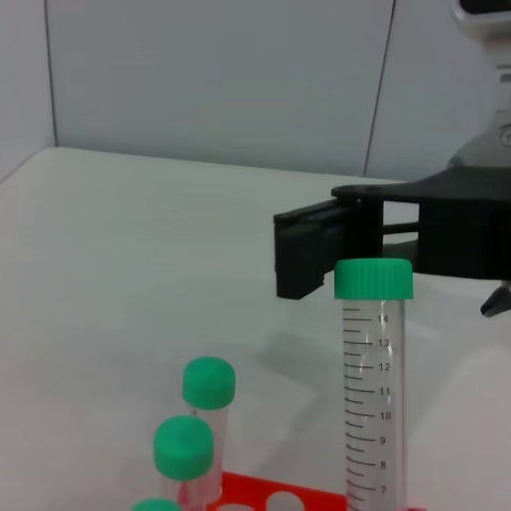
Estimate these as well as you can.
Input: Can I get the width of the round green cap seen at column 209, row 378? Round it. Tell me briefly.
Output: Roughly 0.02 m.
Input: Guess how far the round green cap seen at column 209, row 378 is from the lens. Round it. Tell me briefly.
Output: Estimated at 0.25 m.
